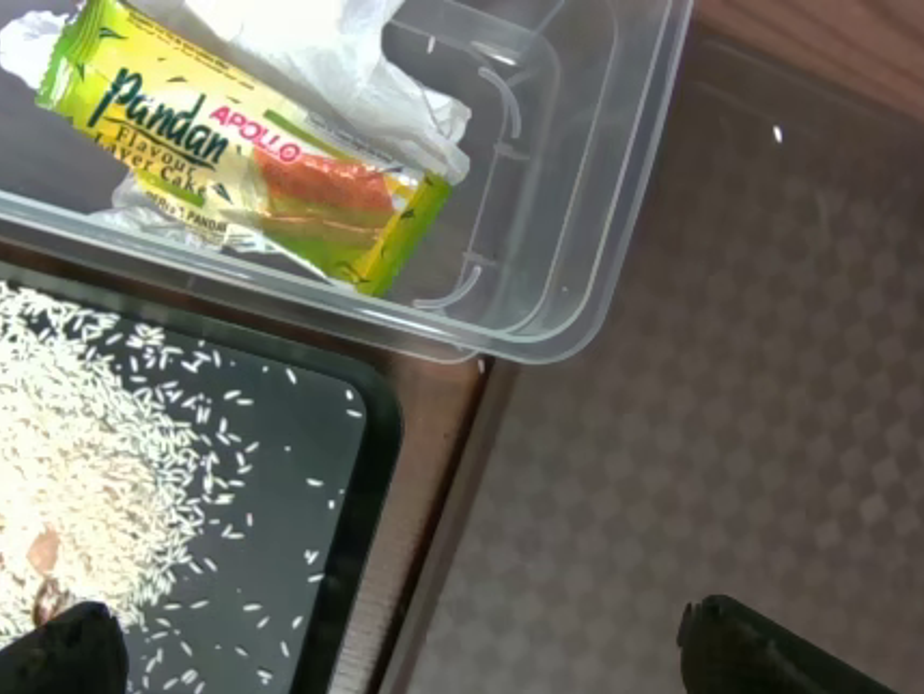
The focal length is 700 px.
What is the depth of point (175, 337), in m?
0.279
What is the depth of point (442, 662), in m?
0.299
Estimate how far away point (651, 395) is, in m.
0.305
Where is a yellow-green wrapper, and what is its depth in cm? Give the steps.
Position in the image: (235, 158)
Opposite edges: (53, 59), (408, 254)
Size in the image = √((408 − 53)² + (254 − 59)²) = 405 px
Real size ≈ 13.2 cm
Distance from the camera = focal length × real size ÷ size in the image = 700 × 13.2 ÷ 405 = 22.8 cm
